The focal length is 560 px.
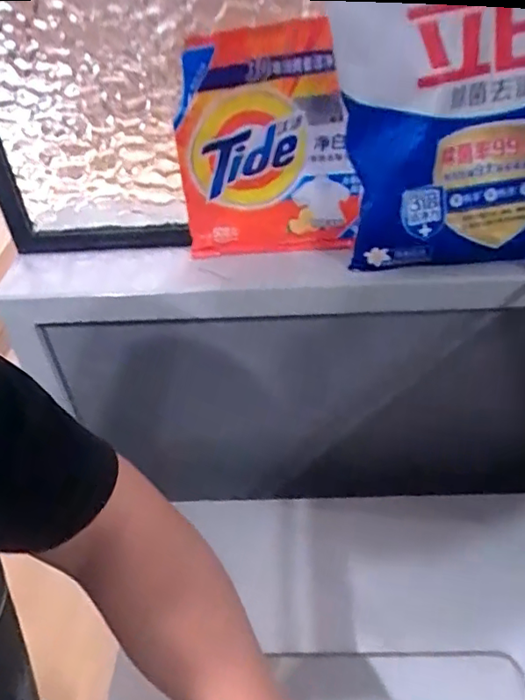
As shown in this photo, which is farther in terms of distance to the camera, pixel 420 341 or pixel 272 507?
pixel 272 507

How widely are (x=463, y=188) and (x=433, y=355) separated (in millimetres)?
169

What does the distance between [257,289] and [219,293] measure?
3.9 centimetres

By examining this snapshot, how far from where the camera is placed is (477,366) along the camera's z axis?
561mm

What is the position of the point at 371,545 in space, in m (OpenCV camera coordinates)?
(0.124, 0.221, 0.629)

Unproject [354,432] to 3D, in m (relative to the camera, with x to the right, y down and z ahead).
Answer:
(0.109, 0.097, 0.658)

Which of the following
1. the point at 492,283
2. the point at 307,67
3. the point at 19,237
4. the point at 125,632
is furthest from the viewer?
the point at 19,237

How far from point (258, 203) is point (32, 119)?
21.5 cm

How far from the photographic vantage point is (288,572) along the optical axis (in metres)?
0.611

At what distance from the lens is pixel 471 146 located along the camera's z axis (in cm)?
47.0

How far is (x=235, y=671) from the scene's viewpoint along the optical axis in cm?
37.1

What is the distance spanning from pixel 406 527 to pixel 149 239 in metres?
0.431

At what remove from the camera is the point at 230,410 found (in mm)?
706

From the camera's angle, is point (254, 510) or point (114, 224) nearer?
point (114, 224)

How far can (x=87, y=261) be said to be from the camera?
0.578 metres

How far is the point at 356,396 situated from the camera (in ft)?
2.001

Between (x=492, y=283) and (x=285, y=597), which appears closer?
(x=492, y=283)

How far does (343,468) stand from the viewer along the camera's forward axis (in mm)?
713

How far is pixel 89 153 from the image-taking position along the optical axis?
52.1cm

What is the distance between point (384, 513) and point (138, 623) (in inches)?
14.49

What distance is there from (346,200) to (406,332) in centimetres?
14.1

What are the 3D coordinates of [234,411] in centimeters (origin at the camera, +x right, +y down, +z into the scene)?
(-3.5, 7.9, 70.6)

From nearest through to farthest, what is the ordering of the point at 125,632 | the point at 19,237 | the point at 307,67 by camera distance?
the point at 125,632, the point at 307,67, the point at 19,237
